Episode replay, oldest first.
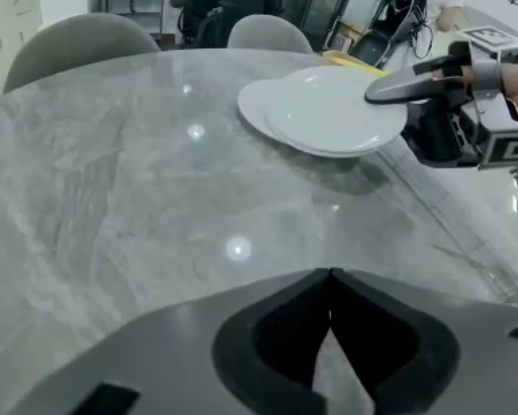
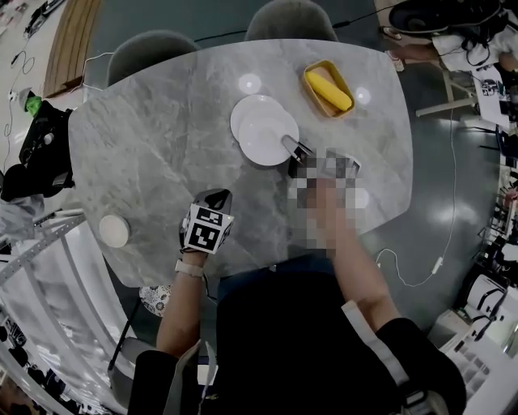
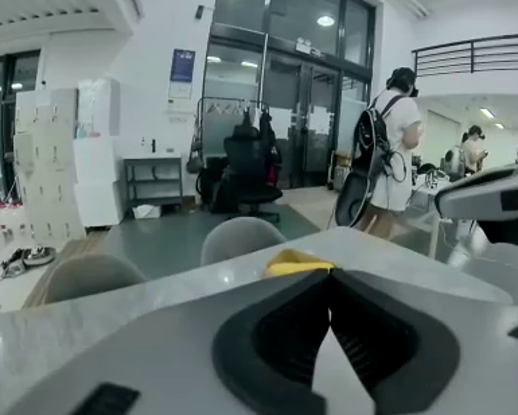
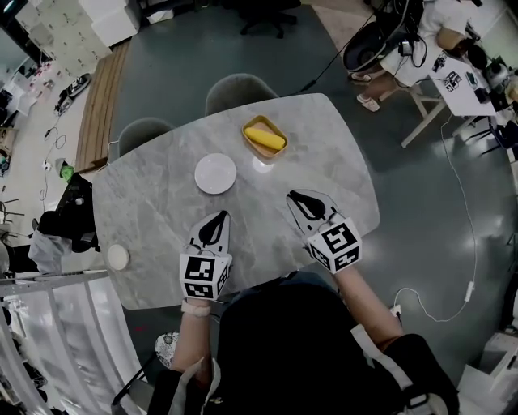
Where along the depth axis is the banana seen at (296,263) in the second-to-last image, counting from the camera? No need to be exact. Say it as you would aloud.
Forty-nine centimetres
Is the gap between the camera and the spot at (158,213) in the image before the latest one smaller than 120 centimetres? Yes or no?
No
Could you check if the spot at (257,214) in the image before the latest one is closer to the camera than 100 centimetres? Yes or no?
No
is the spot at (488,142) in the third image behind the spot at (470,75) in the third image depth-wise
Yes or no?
Yes
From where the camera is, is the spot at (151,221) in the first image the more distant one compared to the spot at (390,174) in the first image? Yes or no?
No
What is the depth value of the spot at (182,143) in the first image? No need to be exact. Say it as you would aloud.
Eighteen centimetres
